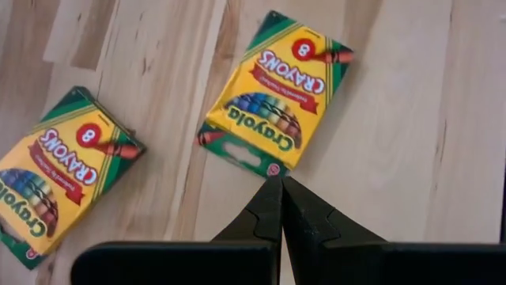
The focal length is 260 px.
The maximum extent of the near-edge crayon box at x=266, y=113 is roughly 114 millimeters.
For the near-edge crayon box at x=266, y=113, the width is 71 millimeters.
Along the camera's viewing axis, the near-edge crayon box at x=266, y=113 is 182 millimeters out.
